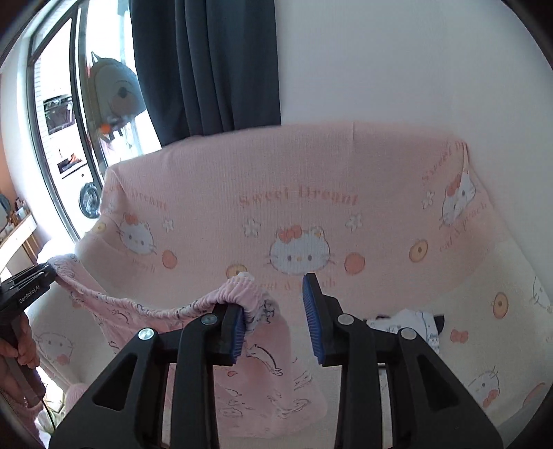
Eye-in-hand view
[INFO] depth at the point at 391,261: 0.569 m
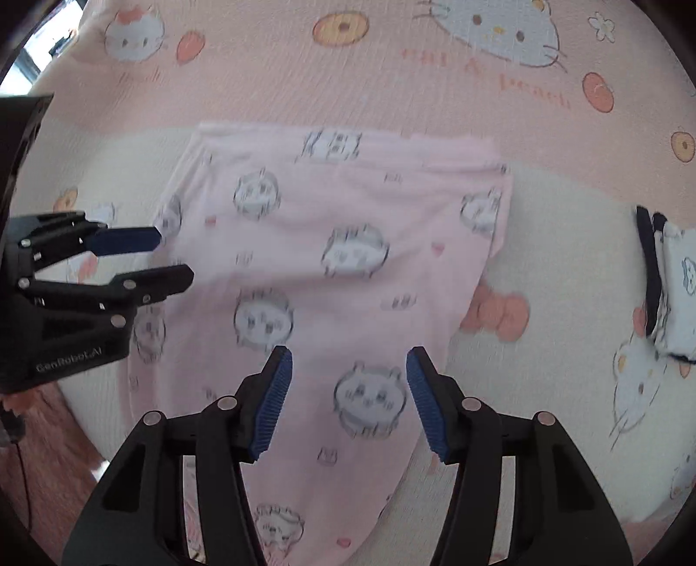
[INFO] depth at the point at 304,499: 0.153 m
